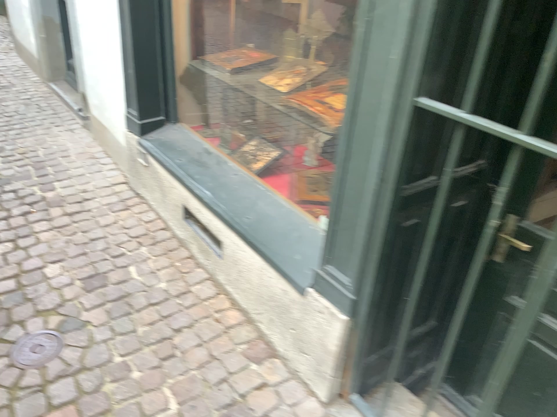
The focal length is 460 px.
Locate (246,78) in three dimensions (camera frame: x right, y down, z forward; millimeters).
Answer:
(-132, -618, 2186)

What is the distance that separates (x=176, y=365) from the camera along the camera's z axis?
1726 millimetres

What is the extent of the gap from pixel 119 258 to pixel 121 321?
437 mm

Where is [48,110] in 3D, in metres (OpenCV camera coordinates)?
(-1.92, -0.83, 3.94)

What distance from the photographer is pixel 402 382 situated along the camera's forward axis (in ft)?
6.69

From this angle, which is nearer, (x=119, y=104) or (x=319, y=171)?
(x=319, y=171)

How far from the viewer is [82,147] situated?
3.29 m

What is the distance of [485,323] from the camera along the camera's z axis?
5.88 feet

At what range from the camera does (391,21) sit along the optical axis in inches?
41.5

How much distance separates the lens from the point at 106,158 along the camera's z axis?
10.3 ft

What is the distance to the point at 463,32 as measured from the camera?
3.94ft

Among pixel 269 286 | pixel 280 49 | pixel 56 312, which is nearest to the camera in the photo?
pixel 269 286

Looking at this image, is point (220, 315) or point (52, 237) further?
point (52, 237)

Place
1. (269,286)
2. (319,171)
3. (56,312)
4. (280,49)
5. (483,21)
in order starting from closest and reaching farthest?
(483,21)
(269,286)
(56,312)
(319,171)
(280,49)

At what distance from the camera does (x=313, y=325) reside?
1531 millimetres

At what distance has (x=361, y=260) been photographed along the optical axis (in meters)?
1.35

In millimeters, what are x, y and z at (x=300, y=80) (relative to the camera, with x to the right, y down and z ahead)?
(121, -588, 2117)

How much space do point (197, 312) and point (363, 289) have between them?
83 cm

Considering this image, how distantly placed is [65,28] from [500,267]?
12.5 feet

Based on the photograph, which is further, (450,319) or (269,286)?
(450,319)

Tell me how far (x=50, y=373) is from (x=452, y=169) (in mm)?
1522

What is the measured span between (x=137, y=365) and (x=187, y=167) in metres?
0.94

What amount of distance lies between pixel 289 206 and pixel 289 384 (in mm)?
710
